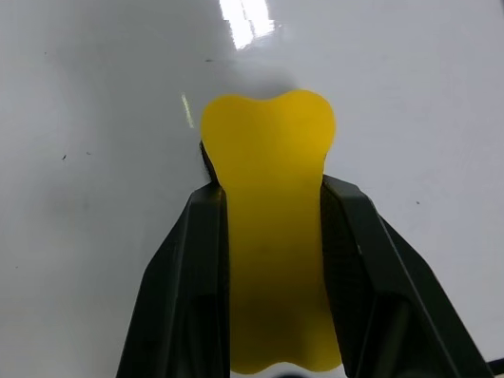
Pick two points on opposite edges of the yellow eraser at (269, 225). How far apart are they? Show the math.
Actual size ≈ 6.1 cm
Opposite edges: (267, 99), (273, 364)
Size in the image = √((273 - 267)² + (364 - 99)²) = 265 px
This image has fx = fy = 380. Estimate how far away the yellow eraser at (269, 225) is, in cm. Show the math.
Depth = focal length × actual size / size in the image = 380 × 6.1 / 265 = 8.7 cm
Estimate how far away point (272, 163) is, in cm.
8.8
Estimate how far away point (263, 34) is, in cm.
11.4
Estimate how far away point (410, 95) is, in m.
0.12
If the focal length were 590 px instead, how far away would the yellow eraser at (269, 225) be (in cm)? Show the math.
Depth = focal length × actual size / size in the image = 590 × 6.1 / 265 = 13.6 cm
